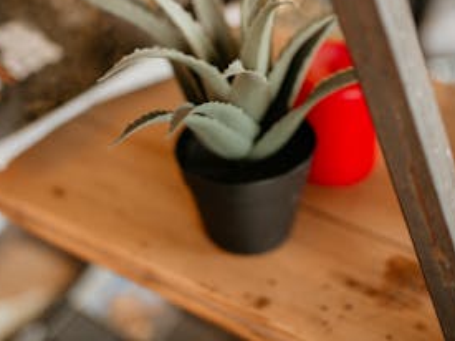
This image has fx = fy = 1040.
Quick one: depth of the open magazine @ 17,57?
around 33.4 in

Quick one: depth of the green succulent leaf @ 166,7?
around 25.8 in

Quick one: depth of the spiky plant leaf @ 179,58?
around 24.3 in

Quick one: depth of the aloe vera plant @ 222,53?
around 27.5 in

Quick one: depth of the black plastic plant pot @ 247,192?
around 25.6 in

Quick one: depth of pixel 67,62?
around 33.2 in

